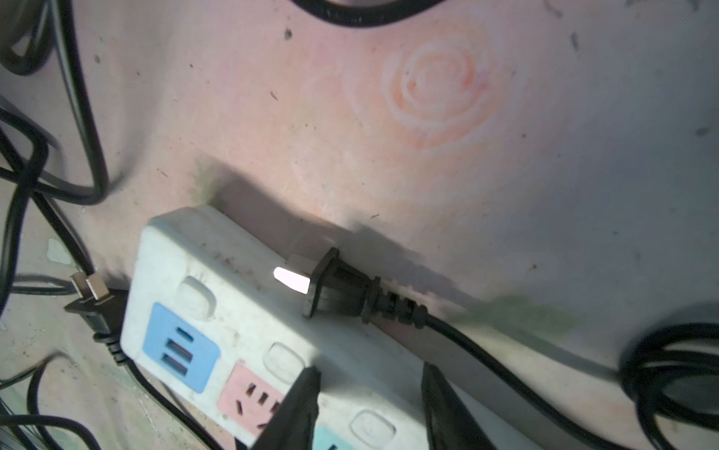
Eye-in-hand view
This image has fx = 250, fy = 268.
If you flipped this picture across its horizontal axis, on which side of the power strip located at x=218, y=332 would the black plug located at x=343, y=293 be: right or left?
Right.

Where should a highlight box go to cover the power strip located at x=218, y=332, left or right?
Left.

